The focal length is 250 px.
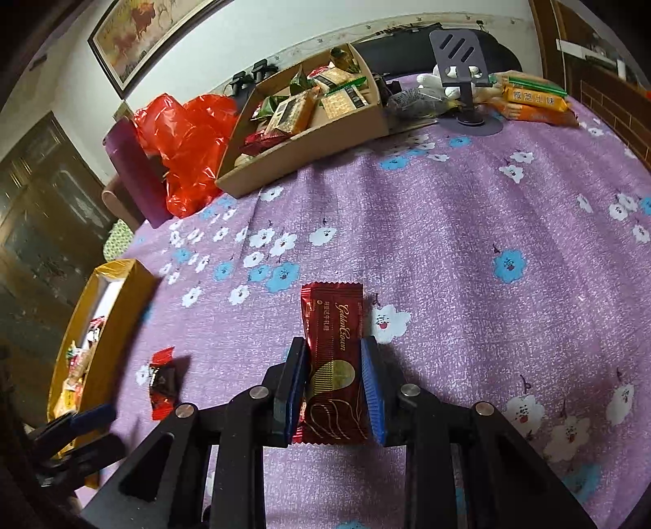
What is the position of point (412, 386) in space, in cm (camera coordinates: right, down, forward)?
(2.9, 3.9, 8.1)

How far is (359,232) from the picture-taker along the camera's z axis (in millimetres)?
175

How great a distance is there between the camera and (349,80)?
257 millimetres

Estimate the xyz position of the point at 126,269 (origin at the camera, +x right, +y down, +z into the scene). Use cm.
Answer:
(-30.3, -1.4, 27.6)

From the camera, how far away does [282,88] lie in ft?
1.23

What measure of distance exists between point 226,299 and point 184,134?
10.67 inches

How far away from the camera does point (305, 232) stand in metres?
0.20

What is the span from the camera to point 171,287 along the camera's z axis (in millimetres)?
240

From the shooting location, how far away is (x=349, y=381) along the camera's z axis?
0.357 ft

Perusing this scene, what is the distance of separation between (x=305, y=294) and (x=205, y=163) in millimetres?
303

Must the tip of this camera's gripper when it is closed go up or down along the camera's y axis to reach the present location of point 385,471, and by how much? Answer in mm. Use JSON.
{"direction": "down", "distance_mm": 52}

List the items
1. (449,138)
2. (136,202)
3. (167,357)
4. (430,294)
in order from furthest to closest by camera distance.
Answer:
1. (136,202)
2. (449,138)
3. (167,357)
4. (430,294)

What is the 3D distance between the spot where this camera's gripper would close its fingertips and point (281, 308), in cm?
5.3

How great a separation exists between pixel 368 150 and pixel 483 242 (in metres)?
0.15

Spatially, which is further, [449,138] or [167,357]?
[449,138]

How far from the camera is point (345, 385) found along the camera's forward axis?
0.11 meters

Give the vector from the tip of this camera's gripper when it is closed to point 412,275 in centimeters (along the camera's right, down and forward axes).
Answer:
(4.6, -3.9, 1.1)

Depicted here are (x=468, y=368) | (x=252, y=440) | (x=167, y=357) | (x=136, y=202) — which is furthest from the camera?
(x=136, y=202)

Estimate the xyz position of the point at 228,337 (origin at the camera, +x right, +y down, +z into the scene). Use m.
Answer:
(-0.076, 0.043, 0.168)

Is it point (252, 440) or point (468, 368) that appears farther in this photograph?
point (468, 368)

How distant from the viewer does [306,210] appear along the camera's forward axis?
209mm

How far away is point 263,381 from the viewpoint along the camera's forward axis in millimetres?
90

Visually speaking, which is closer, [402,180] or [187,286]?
[402,180]

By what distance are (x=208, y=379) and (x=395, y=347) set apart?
0.13m

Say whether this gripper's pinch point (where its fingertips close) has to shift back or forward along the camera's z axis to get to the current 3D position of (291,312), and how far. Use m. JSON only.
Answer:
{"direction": "forward", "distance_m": 0.032}

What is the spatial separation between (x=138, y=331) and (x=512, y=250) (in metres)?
0.36

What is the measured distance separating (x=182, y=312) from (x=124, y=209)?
1.31 m
